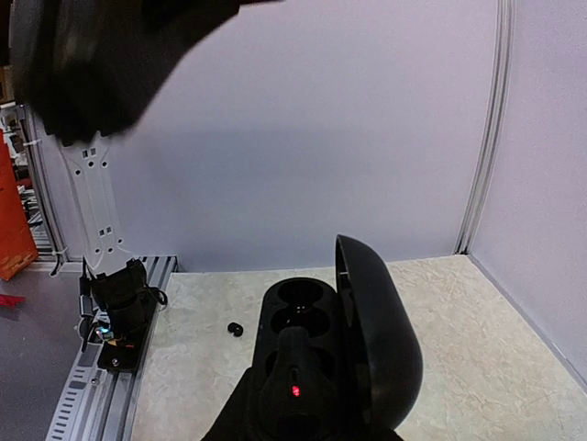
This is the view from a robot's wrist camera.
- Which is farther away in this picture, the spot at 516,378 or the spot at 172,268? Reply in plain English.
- Given the spot at 516,378 and the spot at 172,268, the farther one from the lens is the spot at 172,268.
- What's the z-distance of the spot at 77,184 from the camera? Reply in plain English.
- The distance from the camera to the spot at 77,184 is 304 mm.
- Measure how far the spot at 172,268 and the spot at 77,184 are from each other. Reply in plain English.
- Between the spot at 172,268 and the spot at 77,184, the distance is 366 mm.
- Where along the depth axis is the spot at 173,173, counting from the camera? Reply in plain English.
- The spot at 173,173 sits 600 mm from the camera.
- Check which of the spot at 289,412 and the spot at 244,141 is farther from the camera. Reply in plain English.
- From the camera's viewpoint, the farther of the spot at 289,412 and the spot at 244,141 is the spot at 244,141.
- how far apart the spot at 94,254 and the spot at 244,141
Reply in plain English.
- The direct distance between the spot at 94,254 and the spot at 244,141 works out to 350 mm.
